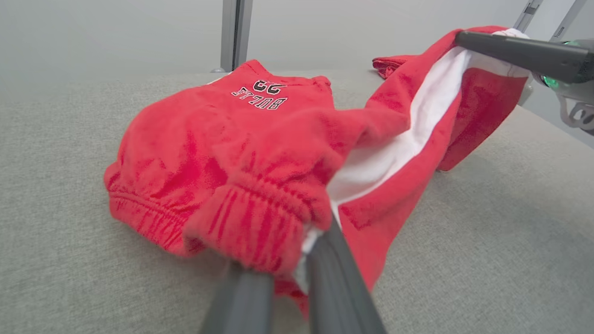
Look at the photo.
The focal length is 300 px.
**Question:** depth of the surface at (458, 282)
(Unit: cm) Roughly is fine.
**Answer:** Roughly 21 centimetres.

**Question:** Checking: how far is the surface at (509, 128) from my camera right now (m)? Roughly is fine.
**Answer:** Somewhere near 0.42 metres.

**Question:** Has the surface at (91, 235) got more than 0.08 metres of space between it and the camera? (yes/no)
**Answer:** Yes.

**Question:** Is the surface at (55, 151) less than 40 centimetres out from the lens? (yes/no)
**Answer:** Yes.

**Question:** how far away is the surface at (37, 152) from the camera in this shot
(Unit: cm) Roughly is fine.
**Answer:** Estimated at 23 centimetres.

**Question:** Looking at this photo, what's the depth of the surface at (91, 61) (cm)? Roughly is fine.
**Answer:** Depth: 56 centimetres.

